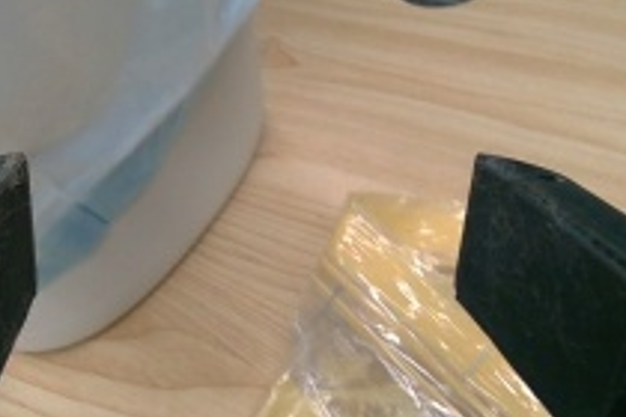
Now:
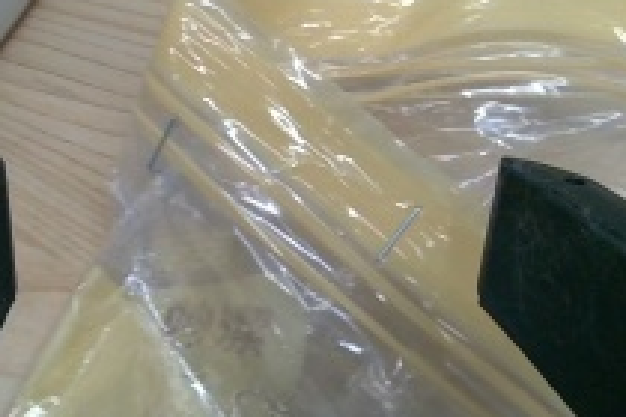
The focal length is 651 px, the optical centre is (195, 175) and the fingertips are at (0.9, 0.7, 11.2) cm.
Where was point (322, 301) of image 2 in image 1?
[430, 400]
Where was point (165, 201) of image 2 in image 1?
[329, 334]
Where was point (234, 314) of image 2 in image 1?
[372, 407]
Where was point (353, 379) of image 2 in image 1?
out of view
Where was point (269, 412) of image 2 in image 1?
out of view
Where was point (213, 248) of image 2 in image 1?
[360, 366]
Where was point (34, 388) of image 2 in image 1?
out of view
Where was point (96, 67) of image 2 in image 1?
[274, 243]
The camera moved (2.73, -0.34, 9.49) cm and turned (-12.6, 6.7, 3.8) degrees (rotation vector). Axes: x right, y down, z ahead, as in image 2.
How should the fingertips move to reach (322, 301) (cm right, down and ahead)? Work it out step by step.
Same point in image 1: (430, 400)
Lens distortion: small
Without the rotation = (430, 400) rotated by (12.6, -6.7, -3.8) degrees = (347, 232)
Shift in y = 232 - 301 = -69 px
Pixels from centre = 232 - 175 = 57 px
Depth = (focal length * move down - pixels from centre * move ahead) / shift = (651 * (-0.34) - 57 * 9.49) / (-69) = (-221.34 - 540.93) / (-69) = -762.27 / (-69) = 11.0 cm
Right of the camera = (x - centre x) * depth / focal length = (322 - 195) * 11.0 / 651 = 2.1 cm
Down from the camera = (y - centre y) * depth / focal length = (301 - 175) * 11.0 / 651 = 2.1 cm
From the fingertips = (right, down, depth) - fingertips = (2.1, 2.1, 11.0) - (0.9, 0.7, 11.2) = (1.2, 1.4, -0.2) cm
If I closed now, would that point be between the fingertips? maybe
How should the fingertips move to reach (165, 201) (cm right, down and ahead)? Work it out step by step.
Same point in image 1: (329, 334)
Lens distortion: small
Without the rotation = (329, 334) rotated by (12.6, -6.7, -3.8) degrees = (254, 180)
Shift in x = 254 - 165 = 89 px
Pixels from centre = 254 - 195 = 59 px
Depth = (focal length * move right - pixels from centre * move ahead) / shift = (651 * 2.73 - 59 * 9.49) / 89 = (1777.23 - 559.91) / 89 = 1217.32 / 89 = 13.7 cm
Right of the camera = (x - centre x) * depth / focal length = (165 - 195) * 13.7 / 651 = -0.6 cm
Down from the camera = (y - centre y) * depth / focal length = (201 - 175) * 13.7 / 651 = 0.5 cm
From the fingertips = (right, down, depth) - fingertips = (-0.6, 0.5, 13.7) - (0.9, 0.7, 11.2) = (-1.5, -0.2, 2.5) cm
If I closed now, would that point be between the fingertips? no
